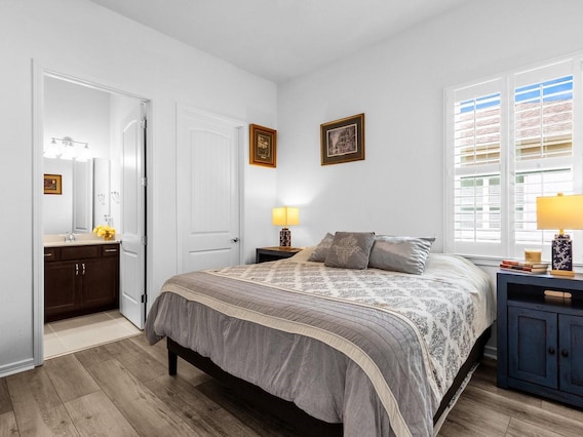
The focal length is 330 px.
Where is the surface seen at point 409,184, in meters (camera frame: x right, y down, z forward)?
(1.13, -0.33, 3.12)

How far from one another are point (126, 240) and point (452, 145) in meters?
3.49

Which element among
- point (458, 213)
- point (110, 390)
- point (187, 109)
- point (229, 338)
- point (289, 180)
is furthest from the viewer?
point (289, 180)

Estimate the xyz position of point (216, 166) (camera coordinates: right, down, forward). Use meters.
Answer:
(-0.88, -0.61, 3.84)

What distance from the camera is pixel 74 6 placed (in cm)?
272

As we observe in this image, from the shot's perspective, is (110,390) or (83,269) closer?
(110,390)

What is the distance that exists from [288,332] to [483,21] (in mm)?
2924

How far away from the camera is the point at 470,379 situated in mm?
2282

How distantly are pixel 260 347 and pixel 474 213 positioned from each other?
2144 millimetres

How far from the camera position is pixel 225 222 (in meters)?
3.93

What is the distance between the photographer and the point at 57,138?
13.7ft

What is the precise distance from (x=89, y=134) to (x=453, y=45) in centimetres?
444

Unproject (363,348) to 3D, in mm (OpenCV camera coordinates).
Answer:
(271, 486, 1213)

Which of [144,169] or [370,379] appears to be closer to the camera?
[370,379]

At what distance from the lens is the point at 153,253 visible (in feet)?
10.6

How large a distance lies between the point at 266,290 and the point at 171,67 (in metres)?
2.71

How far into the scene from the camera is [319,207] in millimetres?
3916

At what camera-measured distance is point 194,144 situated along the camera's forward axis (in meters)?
3.61

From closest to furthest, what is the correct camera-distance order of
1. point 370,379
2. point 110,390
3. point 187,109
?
point 370,379 → point 110,390 → point 187,109

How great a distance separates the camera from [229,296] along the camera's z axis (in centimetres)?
182

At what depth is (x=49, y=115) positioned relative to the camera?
4.12m

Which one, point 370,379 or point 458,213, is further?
point 458,213

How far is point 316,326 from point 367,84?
9.43 ft
